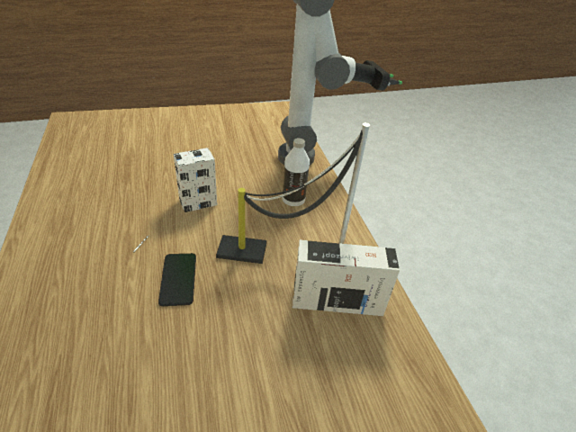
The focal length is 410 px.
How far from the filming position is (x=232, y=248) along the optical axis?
103.0 centimetres

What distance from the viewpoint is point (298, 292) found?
88.7 centimetres

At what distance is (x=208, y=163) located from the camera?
107.7 cm

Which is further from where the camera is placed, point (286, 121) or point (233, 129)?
point (233, 129)

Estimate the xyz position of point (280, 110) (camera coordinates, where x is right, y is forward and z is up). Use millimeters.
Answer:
(-31, 1662, 427)

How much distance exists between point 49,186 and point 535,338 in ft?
6.637

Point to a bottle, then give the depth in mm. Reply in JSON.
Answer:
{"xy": [296, 174], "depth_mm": 1126}

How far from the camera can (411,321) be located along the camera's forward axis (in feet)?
3.006

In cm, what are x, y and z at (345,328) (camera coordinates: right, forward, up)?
(12.3, 89.0, -24.4)

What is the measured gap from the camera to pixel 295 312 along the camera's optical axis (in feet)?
2.997

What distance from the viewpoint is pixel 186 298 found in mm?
913

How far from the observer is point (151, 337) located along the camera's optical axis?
84.3 centimetres

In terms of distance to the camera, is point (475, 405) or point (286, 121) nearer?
point (286, 121)

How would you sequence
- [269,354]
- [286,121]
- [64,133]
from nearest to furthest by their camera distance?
[269,354], [286,121], [64,133]

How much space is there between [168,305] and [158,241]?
21.2 centimetres

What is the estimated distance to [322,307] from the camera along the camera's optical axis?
0.914m

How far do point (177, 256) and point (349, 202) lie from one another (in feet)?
1.435

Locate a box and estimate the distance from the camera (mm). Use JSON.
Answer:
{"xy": [344, 277], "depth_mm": 847}

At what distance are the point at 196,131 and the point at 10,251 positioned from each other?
2.343ft

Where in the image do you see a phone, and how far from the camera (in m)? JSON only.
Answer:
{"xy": [177, 280], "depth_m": 0.950}
